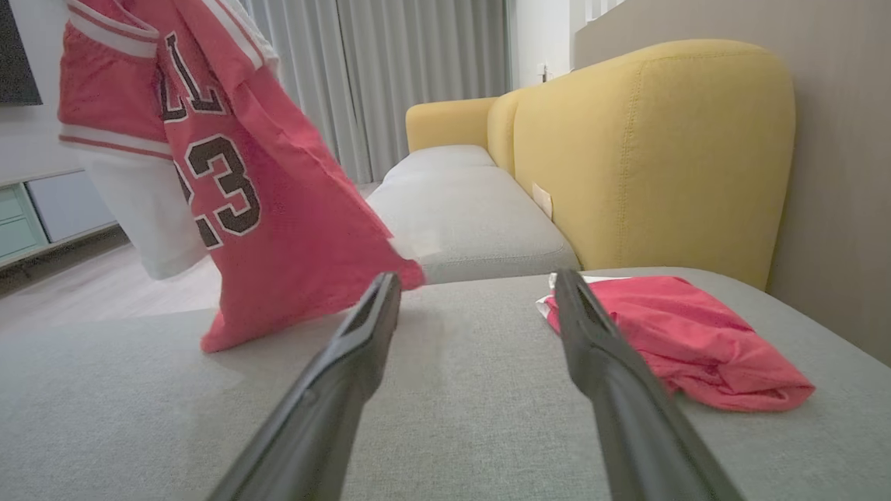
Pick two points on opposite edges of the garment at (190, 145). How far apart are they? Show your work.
True span ≈ 16.3 cm
Edges: (107, 203), (280, 85)
Span in the image = √((280 − 107)² + (203 − 85)²) = 209 px
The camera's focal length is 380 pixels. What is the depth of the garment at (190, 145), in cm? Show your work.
Distance = focal length × true span / span in the image = 380 × 16.3 / 209 = 29.6 cm
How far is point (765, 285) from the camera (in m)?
0.691
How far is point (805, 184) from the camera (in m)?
0.608
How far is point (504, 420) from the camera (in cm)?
27.5
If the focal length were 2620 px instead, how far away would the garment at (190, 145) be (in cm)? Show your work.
Distance = focal length × true span / span in the image = 2620 × 16.3 / 209 = 204.3 cm
